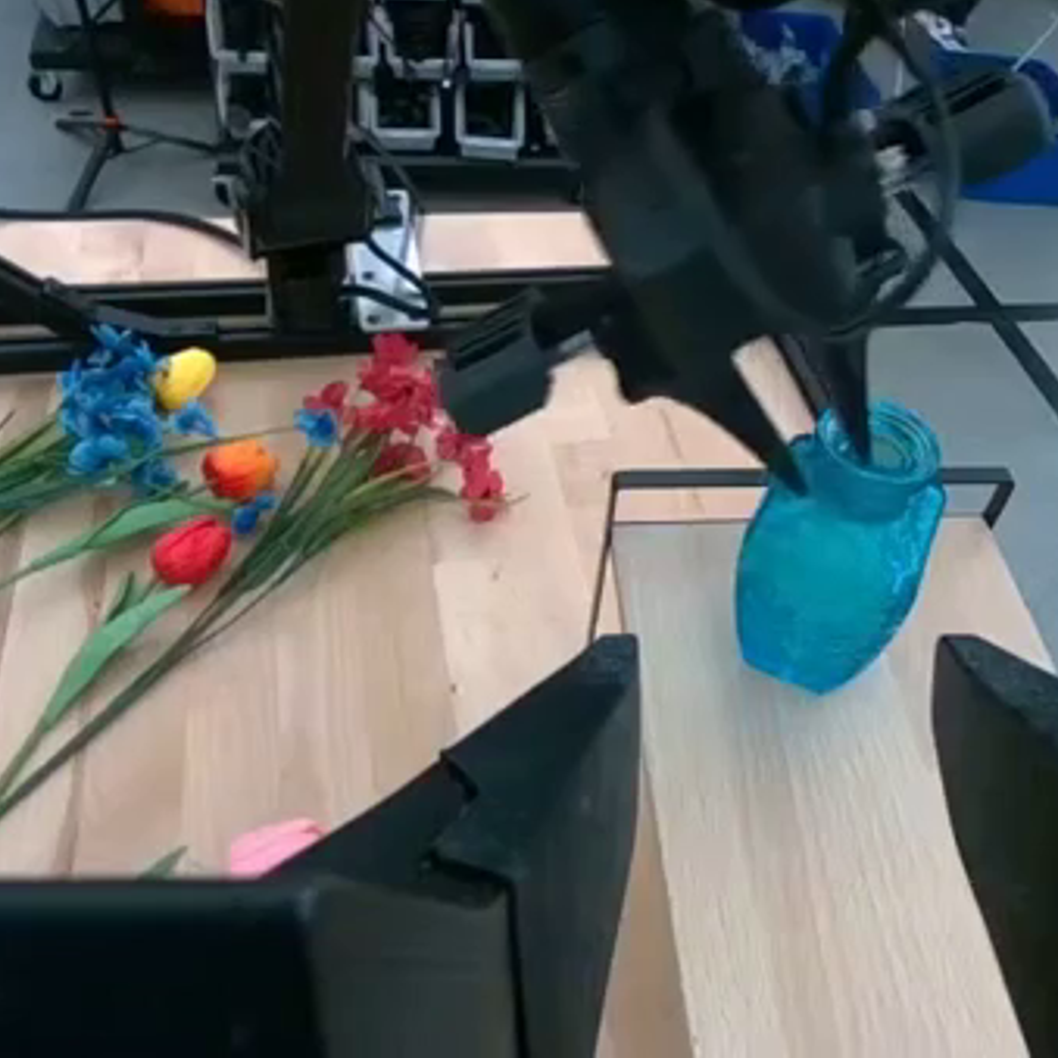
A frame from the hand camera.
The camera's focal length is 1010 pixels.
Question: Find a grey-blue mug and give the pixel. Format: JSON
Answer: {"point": null}

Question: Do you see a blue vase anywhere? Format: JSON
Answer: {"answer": true}

